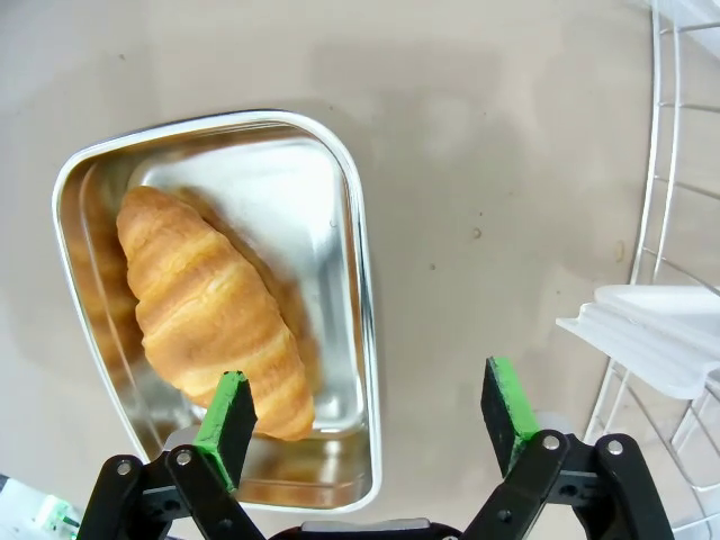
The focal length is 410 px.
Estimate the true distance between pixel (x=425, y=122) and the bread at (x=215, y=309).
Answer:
About 11.8 cm
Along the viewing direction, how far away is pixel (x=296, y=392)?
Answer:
About 18.7 cm
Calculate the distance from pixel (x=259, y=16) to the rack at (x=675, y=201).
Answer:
About 22.2 cm
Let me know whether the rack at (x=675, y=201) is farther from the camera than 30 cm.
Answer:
No
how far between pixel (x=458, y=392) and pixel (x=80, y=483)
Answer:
About 36.8 cm
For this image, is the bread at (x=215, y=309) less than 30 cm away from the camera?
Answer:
Yes
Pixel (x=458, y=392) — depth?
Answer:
About 21.9 cm
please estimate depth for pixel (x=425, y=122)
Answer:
About 16.5 cm
